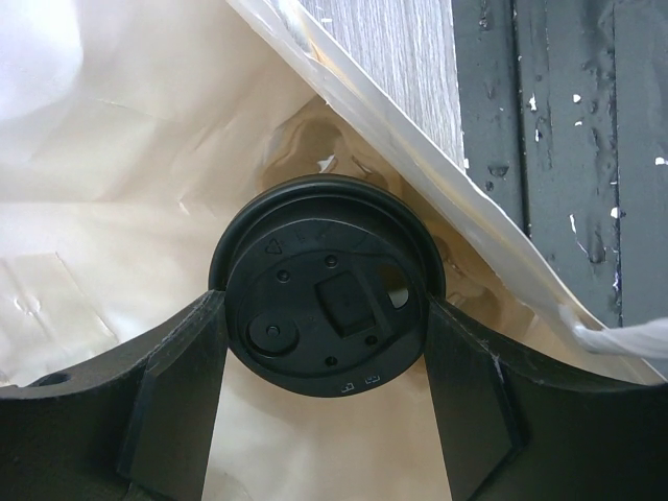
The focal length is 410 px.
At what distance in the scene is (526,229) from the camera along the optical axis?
0.313 metres

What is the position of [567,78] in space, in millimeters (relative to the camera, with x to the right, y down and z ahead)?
(165, -124, 288)

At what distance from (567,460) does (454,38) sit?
31.9 centimetres

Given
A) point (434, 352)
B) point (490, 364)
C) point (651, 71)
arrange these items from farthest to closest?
point (651, 71)
point (434, 352)
point (490, 364)

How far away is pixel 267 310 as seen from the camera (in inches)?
5.56

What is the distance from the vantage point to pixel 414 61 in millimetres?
315

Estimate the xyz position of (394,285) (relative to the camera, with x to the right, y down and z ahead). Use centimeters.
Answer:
(2.0, 1.1, 13.9)

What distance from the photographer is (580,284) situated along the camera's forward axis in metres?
0.306

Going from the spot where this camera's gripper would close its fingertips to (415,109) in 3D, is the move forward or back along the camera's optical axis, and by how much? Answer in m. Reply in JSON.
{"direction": "forward", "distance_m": 0.171}

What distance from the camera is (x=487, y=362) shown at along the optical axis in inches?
3.40

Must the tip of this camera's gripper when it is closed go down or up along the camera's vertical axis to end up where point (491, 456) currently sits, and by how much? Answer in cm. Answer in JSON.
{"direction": "down", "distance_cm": 2.4}

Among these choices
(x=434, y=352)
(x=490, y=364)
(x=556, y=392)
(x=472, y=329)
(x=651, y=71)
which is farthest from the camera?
(x=651, y=71)

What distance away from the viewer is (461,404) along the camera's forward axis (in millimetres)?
103

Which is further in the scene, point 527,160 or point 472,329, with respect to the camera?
point 527,160

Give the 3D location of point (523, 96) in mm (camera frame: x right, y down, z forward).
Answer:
(138, -115, 298)

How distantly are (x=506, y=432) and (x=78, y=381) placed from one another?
7.8 cm

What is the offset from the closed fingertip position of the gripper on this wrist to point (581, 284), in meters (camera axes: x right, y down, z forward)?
(0.189, 0.006, 0.157)

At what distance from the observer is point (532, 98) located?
0.297m

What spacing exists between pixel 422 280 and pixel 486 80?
0.237m

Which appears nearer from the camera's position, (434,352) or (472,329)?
(472,329)

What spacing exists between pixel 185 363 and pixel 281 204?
6.2 centimetres

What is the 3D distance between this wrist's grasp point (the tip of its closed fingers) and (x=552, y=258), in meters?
0.233

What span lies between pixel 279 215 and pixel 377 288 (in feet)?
0.134

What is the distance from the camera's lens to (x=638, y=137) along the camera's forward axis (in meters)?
0.280

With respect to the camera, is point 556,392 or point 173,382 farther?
point 173,382

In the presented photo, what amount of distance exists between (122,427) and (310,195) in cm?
9.0

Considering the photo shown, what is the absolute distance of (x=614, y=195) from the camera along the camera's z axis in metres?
0.291
